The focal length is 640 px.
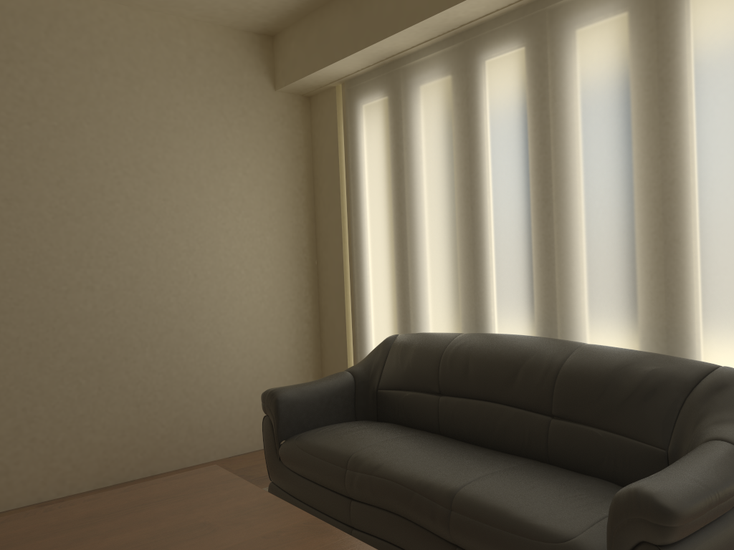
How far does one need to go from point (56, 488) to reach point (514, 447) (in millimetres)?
2687

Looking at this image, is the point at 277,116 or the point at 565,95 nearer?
the point at 565,95

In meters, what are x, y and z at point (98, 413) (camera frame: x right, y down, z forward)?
(-1.64, 0.85, 3.89)

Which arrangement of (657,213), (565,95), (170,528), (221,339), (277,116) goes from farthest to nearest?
(277,116) → (221,339) → (565,95) → (657,213) → (170,528)

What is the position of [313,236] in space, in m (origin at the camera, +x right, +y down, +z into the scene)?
(-0.41, -0.29, 4.87)

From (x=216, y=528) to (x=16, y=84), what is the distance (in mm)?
2918

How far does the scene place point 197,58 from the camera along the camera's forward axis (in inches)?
170

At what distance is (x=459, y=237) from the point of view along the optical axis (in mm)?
3670

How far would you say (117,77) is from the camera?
13.1 ft

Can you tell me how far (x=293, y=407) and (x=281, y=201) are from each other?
1.81 meters

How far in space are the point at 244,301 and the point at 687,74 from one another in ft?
10.1

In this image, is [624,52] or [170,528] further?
[624,52]

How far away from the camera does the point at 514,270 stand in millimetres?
3366

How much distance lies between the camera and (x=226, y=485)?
96.0 inches

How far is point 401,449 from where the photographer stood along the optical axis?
9.36 ft

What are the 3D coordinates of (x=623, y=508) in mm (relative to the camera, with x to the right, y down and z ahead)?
(730, 664, 1805)

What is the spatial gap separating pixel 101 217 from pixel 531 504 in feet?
9.92

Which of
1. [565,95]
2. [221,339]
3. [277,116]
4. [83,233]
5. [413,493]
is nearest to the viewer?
[413,493]

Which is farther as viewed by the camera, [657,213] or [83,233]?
[83,233]

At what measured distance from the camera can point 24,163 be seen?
12.0ft

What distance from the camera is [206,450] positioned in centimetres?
432

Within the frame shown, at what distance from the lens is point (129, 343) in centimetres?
401

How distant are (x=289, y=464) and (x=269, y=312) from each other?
1577 millimetres
